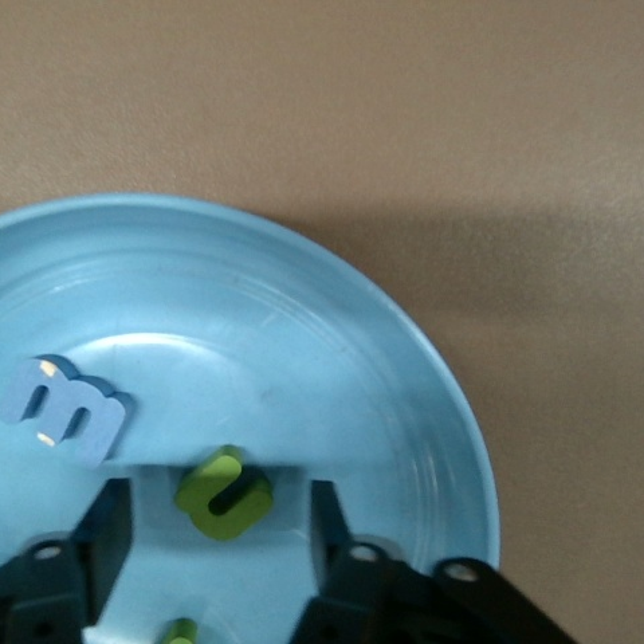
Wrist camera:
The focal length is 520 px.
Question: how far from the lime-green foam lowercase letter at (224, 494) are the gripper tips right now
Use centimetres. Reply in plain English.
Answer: Distance from the claw tips to the lime-green foam lowercase letter at (224, 494) is estimated at 1 centimetre.

